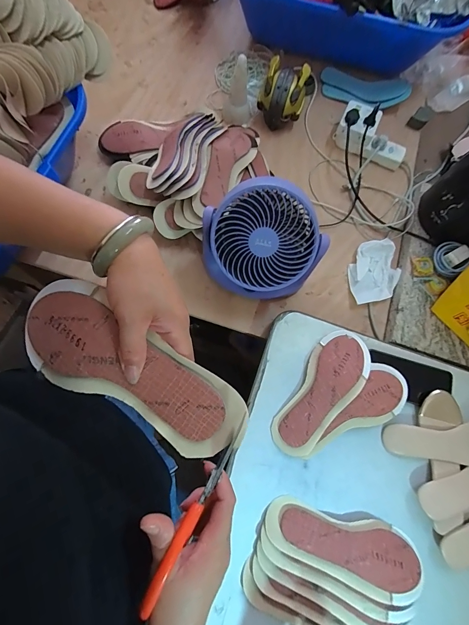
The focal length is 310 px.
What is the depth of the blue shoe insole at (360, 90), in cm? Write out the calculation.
Edges: (319, 79), (410, 93)
Actual size ~ 24.1 cm
Size in the image = sqrt((410 - 319)**2 + (93 - 79)**2) = 92 px
Depth = focal length * actual size / size in the image = 310 * 24.1 / 92 = 81.2 cm
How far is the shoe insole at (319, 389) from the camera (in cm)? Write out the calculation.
Edges: (356, 336), (288, 455)
Actual size ~ 24.1 cm
Size in the image = sqrt((356 - 288)**2 + (455 - 336)**2) = 137 px
Depth = focal length * actual size / size in the image = 310 * 24.1 / 137 = 54.5 cm
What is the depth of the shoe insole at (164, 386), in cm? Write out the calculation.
Edges: (36, 296), (236, 448)
Actual size ~ 23.7 cm
Size in the image = sqrt((236 - 36)**2 + (448 - 296)**2) = 251 px
Depth = focal length * actual size / size in the image = 310 * 23.7 / 251 = 29.3 cm
